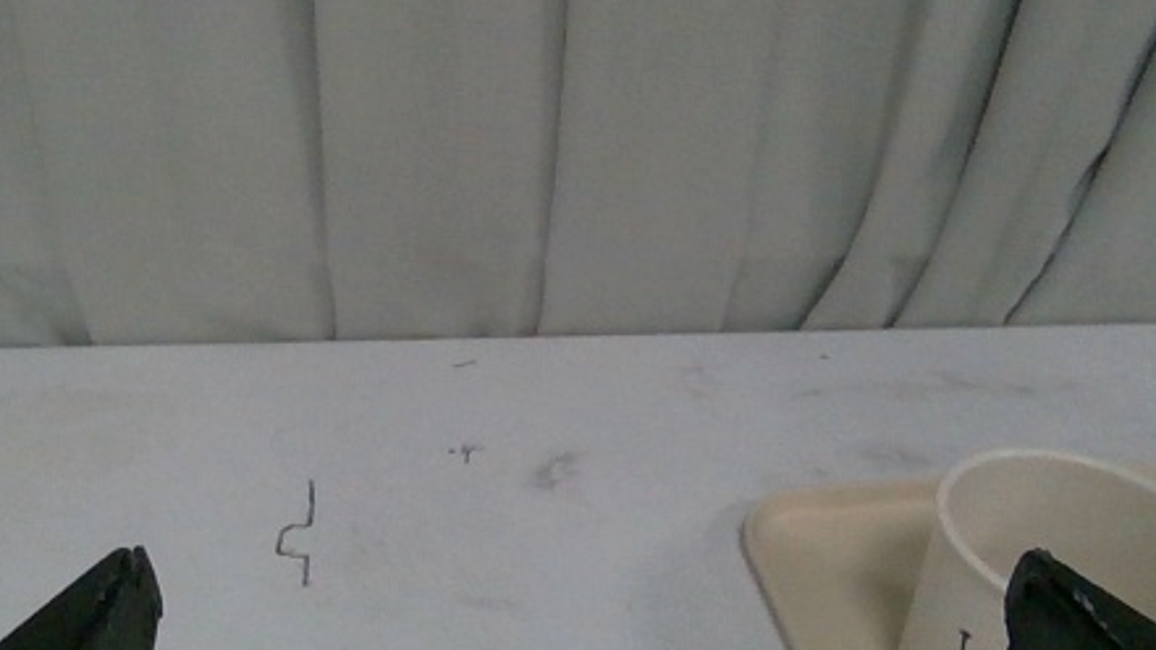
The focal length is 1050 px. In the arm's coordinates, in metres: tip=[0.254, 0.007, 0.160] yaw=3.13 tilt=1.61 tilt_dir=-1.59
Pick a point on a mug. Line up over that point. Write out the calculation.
Mug: at (1136, 538)
Where the gripper would land: below the picture
Error right in the picture ≈ 0.236 m
Error up in the picture ≈ 0.212 m
Picture right, in the arm's axes = (cos(yaw), sin(yaw)) = (cos(3.13), sin(3.13)) = (-1.000, 0.012)
Picture up, in the arm's axes = (-sin(yaw), cos(yaw)) = (-0.012, -1.000)
Move = error right × picture right + error up × picture up = 0.236 × (-1.000, 0.012) + 0.212 × (-0.012, -1.000) = (-0.239, -0.209) m
Target = tip + move = (0.254, 0.007) + (-0.239, -0.209) = (0.015, -0.202) m
Length of the move = √((-0.239)² + (-0.209)²) = 0.317 m
Already lined up (within 0.02 m)? 0.317 ≥ 0.02, so no
